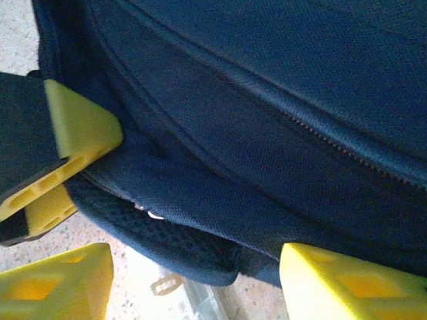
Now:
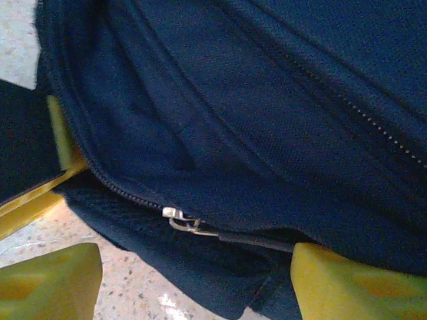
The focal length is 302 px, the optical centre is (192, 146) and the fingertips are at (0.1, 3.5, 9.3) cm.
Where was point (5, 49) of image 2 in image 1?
[24, 34]
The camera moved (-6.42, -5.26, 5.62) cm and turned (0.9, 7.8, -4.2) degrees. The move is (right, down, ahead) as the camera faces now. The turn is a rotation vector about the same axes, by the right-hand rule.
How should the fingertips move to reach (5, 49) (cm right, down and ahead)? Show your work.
Match in image 1: (24, 34)
Lens distortion: small
Corrected for the turn = (24, 34) rotated by (-0.9, -7.8, 4.2) degrees = (-24, 15)
Disparity in y = 15 − 49 = -34 px
Pixels from centre = 15 − 146 = -131 px
Depth = (focal length × move down − pixels from centre × move ahead) / disparity = (302 × (-5.26) − (-131) × 5.62) / (-34) = (-1588.52 − (-736.22)) / (-34) = -852.3 / (-34) = 25.1 cm
Right of the camera ≈ -15.7 cm
Down from the camera ≈ -8.2 cm
From the fingertips = (right, down, depth) − fingertips = (-15.7, -8.2, 25.1) − (0.1, 3.5, 9.3) = (-15.8, -11.7, 15.8) cm
Would closing now pinch that exact spot? no
